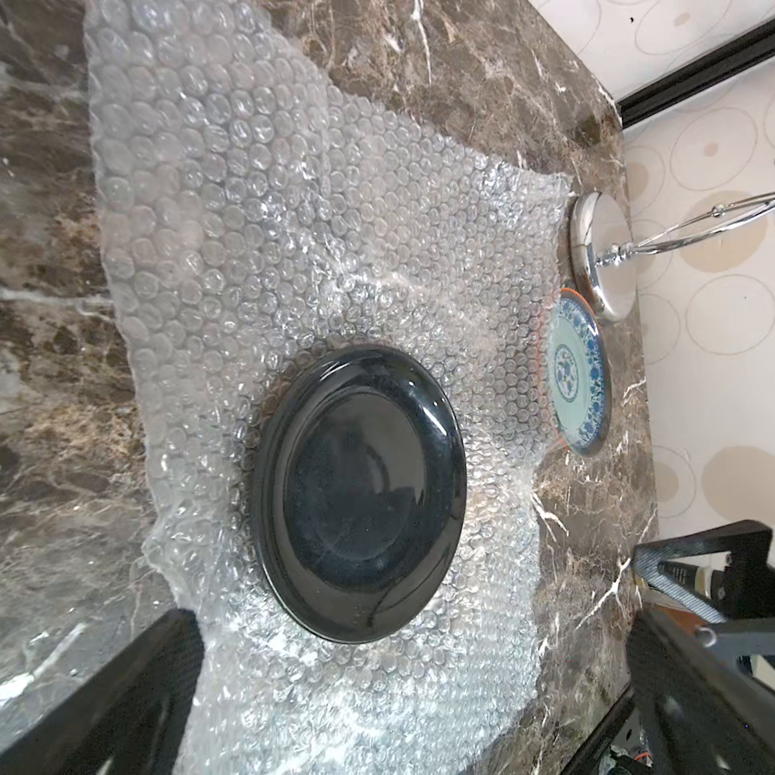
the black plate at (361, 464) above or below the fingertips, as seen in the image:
above
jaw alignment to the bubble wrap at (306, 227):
left by 5.8 cm / up by 5.3 cm
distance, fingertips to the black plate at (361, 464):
16.3 cm
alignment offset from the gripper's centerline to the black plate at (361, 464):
left by 2.8 cm / down by 6.5 cm
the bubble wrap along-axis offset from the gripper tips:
19.4 cm
